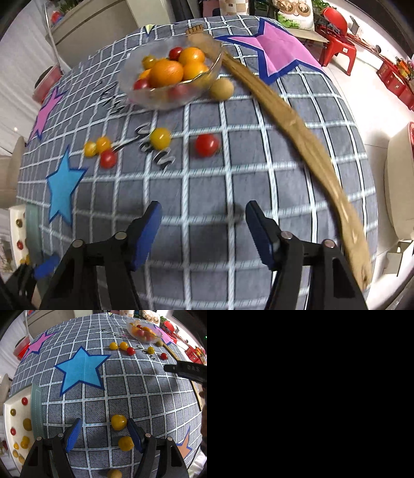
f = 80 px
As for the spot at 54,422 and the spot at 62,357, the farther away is the spot at 62,357.
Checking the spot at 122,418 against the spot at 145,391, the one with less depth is the spot at 122,418.
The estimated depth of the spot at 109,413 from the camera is 13 centimetres.
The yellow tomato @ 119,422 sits 11 centimetres from the camera.
